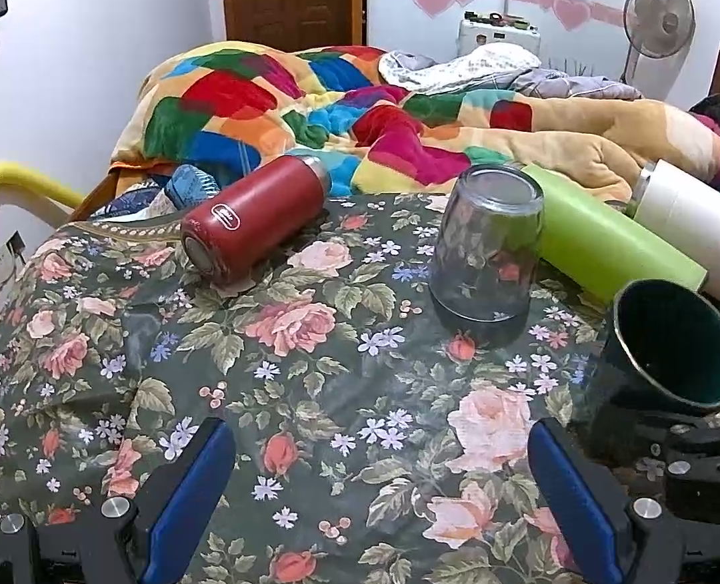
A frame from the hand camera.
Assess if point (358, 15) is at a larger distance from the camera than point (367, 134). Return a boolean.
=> True
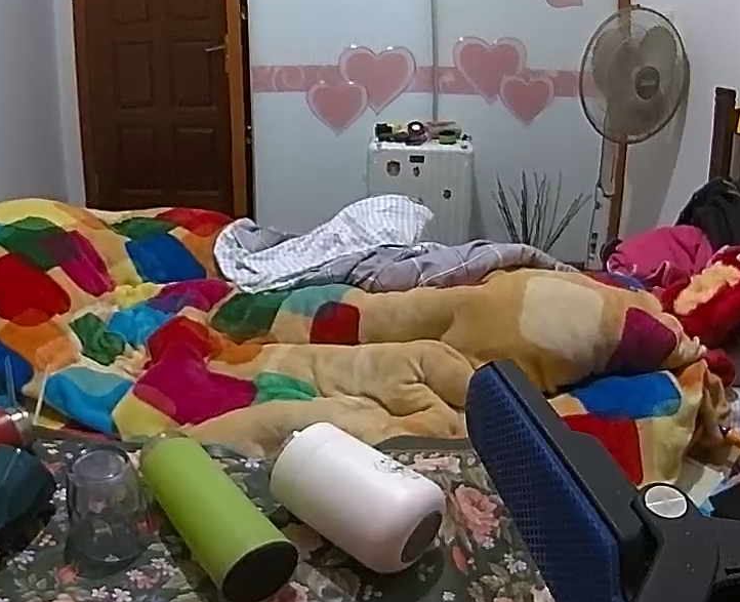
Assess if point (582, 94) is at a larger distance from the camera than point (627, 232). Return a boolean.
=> False
